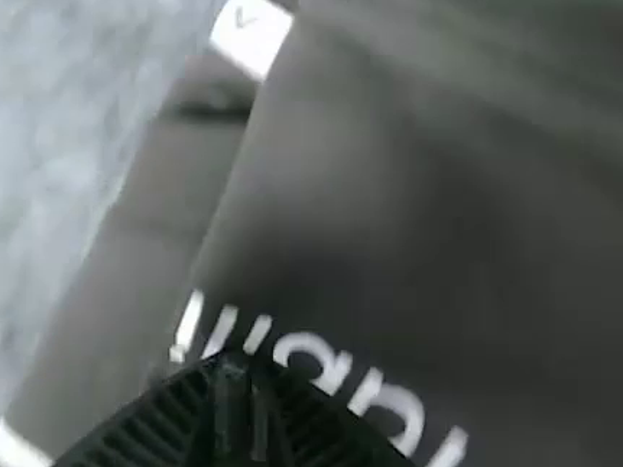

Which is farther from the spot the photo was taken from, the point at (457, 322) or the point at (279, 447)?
point at (457, 322)

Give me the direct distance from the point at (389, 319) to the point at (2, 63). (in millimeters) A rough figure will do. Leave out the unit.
88

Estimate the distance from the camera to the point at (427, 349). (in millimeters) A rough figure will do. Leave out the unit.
131

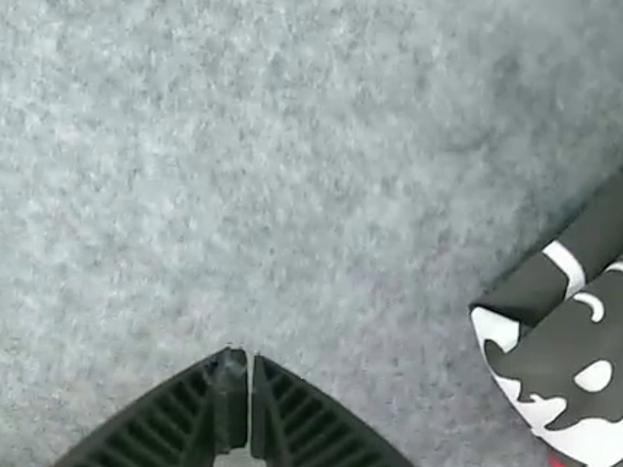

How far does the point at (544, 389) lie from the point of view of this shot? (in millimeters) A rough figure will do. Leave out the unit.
206

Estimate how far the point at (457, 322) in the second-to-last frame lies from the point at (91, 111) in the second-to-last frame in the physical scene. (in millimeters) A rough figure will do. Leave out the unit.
82

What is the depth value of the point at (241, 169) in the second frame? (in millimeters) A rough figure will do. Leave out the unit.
216

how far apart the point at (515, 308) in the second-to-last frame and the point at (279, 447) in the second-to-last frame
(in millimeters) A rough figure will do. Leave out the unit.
56

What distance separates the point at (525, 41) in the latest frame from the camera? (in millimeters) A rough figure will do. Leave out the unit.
206

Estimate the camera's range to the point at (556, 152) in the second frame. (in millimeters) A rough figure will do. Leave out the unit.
219

